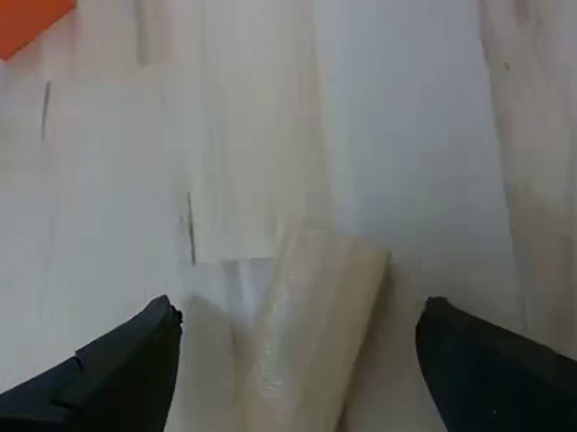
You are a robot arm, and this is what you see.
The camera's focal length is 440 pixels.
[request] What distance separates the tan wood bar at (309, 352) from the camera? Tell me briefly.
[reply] Maybe 3.7 inches.
